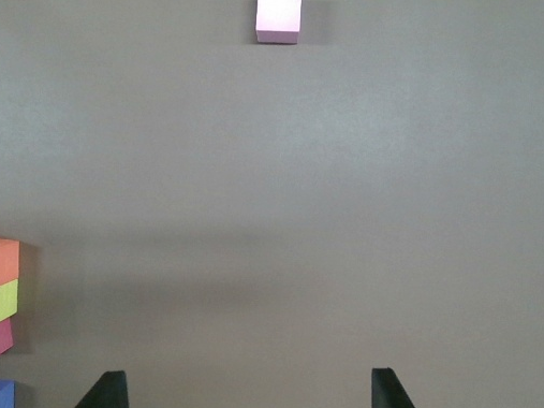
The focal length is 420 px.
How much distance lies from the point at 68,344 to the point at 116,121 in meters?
0.377

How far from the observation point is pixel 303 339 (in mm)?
671

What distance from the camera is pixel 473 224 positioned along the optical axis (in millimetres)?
644

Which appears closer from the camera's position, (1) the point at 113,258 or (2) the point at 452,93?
(2) the point at 452,93

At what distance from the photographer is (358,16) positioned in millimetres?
622

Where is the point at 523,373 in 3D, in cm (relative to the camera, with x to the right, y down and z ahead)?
(41.6, 28.0, 66.2)

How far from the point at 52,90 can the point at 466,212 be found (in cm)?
66.9

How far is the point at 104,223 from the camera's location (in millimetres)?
665

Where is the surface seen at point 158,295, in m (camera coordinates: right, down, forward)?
(-0.186, 0.150, 0.673)

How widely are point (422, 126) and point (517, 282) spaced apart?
0.969 ft

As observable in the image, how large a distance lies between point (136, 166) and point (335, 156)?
1.015ft

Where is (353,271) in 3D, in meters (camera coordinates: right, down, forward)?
(0.130, 0.108, 0.658)

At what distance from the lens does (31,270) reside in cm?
67.7

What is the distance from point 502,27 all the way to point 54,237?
0.763 metres

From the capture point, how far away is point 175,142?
0.649 m

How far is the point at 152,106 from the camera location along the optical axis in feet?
2.117

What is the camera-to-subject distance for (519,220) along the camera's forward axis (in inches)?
25.22

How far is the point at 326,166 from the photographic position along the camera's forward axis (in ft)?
2.114

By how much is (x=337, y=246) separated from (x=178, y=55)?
1.247ft

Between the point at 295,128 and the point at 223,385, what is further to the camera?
the point at 223,385

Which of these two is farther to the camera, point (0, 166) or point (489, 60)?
point (0, 166)
